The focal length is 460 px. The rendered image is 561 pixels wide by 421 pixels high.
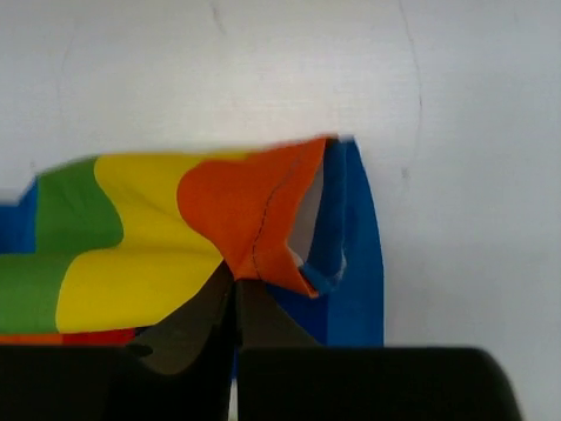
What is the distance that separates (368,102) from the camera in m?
0.299

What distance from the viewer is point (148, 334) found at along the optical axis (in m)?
0.083

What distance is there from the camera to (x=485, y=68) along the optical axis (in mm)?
289

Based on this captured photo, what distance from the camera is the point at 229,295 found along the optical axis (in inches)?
4.18

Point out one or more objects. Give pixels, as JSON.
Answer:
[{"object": "shorts", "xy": [269, 216]}]

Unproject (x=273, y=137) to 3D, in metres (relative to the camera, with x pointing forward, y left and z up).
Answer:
(0.307, 0.005, 0.049)

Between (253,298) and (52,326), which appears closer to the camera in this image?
(253,298)

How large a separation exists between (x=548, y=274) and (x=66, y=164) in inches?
13.04

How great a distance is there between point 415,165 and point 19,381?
289mm

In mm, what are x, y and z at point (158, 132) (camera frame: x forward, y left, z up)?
(317, 85, 54)

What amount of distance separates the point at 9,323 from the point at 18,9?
0.267 meters

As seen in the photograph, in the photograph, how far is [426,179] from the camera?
297mm

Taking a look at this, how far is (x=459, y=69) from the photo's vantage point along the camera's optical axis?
291 mm

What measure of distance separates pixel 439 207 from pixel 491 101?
72mm

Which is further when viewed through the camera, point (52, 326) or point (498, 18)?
point (498, 18)

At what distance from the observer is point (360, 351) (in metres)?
0.033

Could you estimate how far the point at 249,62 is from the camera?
1.006 feet

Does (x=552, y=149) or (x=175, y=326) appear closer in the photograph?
(x=175, y=326)
